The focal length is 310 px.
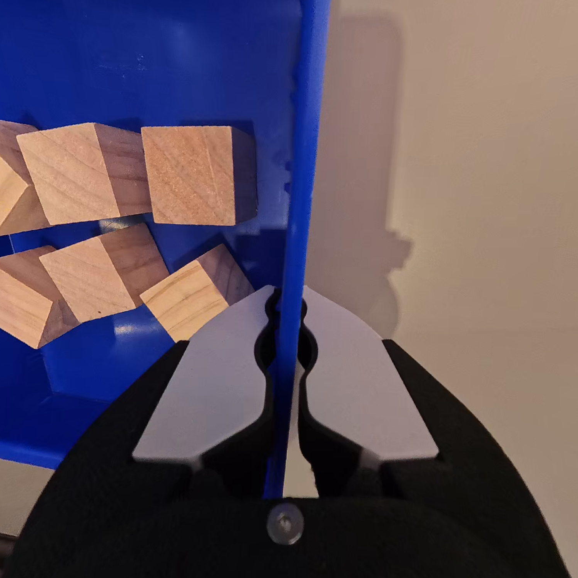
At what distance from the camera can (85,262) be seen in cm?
15.7

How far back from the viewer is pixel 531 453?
0.201 m

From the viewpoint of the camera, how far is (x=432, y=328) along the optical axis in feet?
0.602

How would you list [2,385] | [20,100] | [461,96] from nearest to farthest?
[461,96], [20,100], [2,385]

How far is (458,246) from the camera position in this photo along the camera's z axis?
6.59 inches

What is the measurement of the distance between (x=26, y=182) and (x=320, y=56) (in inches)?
5.89

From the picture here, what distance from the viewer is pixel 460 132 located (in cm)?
15.2

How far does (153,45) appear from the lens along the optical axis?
0.509 feet

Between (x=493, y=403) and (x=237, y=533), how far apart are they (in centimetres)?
20.6

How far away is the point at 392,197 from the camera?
0.165 metres

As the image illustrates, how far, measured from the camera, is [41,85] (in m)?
0.169

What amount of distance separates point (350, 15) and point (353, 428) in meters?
0.170

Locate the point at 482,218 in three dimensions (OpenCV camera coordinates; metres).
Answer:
(0.100, -0.035, 0.162)

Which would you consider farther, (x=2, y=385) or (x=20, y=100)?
(x=2, y=385)

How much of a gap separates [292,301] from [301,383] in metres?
0.023

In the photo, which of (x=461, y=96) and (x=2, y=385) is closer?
(x=461, y=96)

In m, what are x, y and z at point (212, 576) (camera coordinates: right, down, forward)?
(-0.011, 0.042, 0.042)

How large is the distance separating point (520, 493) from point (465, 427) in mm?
15

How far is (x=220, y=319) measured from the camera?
106 millimetres

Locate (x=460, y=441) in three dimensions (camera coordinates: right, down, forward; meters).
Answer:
(0.037, 0.034, 0.065)

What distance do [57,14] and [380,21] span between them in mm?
151

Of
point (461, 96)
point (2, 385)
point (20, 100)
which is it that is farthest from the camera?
point (2, 385)
